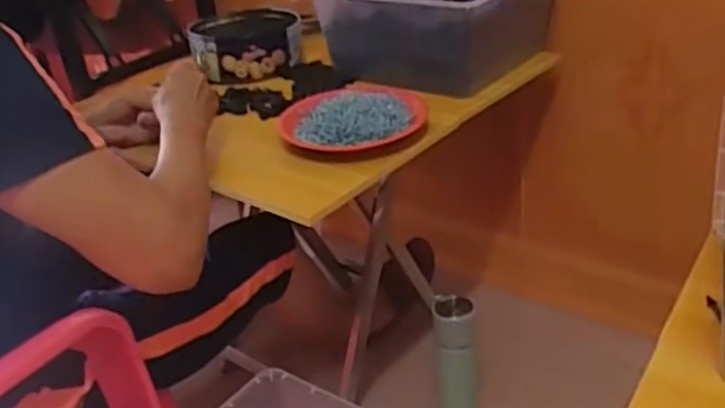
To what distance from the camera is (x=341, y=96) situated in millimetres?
1026

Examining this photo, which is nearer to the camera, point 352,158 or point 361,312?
point 352,158

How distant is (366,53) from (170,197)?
0.509 m

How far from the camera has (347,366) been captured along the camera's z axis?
1.248 m

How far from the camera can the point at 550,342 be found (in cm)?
127.2

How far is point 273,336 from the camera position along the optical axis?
1354 millimetres

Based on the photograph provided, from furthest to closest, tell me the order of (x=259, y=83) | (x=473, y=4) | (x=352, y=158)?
(x=259, y=83) → (x=473, y=4) → (x=352, y=158)

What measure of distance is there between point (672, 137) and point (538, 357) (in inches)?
16.81

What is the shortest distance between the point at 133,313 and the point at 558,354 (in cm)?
70.9

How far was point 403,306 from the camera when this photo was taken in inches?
58.75

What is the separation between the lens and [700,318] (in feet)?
2.157

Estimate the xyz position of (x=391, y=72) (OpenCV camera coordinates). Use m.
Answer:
(0.044, -0.197, 1.110)

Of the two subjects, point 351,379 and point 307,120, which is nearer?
point 307,120

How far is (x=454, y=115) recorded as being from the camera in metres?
1.028

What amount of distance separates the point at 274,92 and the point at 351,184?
373 mm

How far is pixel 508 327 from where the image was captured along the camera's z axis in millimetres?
1297

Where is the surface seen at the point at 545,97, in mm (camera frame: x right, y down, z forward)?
(334, -194, 1352)

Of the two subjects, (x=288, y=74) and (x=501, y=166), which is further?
(x=501, y=166)

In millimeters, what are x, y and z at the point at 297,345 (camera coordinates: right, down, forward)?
(-118, 255, 1334)

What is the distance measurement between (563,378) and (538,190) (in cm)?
35.4

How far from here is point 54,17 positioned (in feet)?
4.681

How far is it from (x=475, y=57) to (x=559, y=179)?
40.7 cm

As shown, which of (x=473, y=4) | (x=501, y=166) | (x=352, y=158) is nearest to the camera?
(x=352, y=158)
